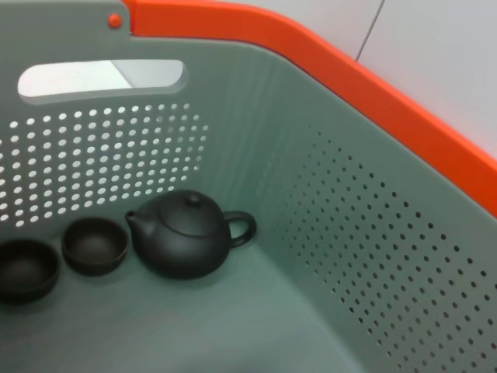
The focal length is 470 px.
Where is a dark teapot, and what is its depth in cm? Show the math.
Position in the image: (183, 240)
Edges: (172, 192), (214, 271)
Span in the image = √((214 − 172)² + (271 − 192)²) = 89 px
Real span ≈ 7.3 cm
Distance = focal length × real span / span in the image = 470 × 7.3 / 89 = 38.6 cm
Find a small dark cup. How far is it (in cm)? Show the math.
Position in the image: (94, 242)
Edges: (95, 218), (95, 275)
Span in the image = 275 − 218 = 57 px
Real span ≈ 4.5 cm
Distance = focal length × real span / span in the image = 470 × 4.5 / 57 = 37.1 cm
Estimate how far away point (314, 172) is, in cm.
35.5
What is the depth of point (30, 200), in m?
0.33
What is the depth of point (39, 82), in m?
0.53
